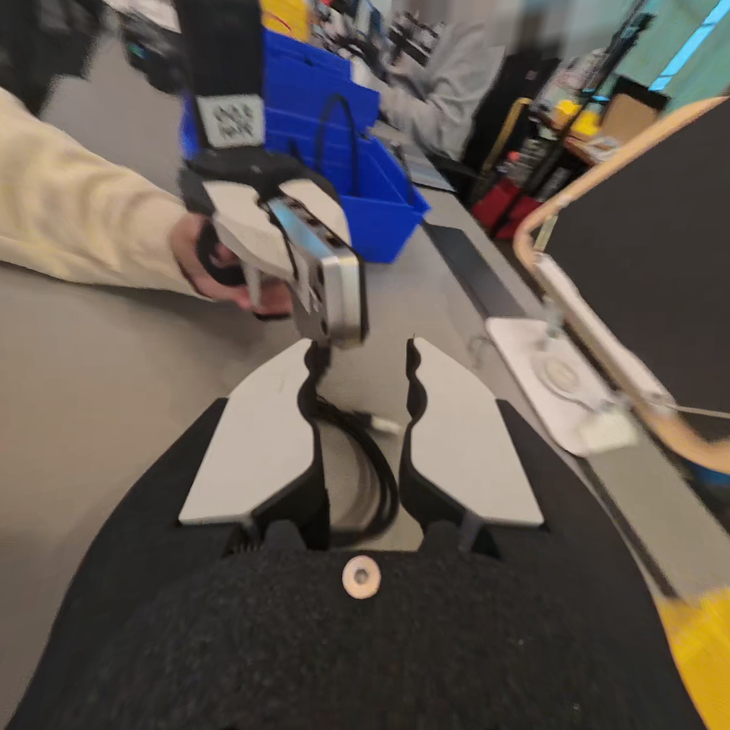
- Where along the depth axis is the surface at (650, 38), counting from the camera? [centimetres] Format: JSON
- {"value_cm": 444.2}
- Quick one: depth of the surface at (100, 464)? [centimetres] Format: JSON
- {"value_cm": 22.5}
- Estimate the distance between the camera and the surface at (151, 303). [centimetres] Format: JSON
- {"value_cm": 31.6}
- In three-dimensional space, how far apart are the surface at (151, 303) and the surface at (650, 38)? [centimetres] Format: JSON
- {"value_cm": 760.5}
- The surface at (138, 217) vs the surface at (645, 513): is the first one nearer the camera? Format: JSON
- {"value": true}
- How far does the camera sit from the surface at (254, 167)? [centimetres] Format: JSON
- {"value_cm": 20.1}
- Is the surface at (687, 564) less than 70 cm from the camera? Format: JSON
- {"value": true}
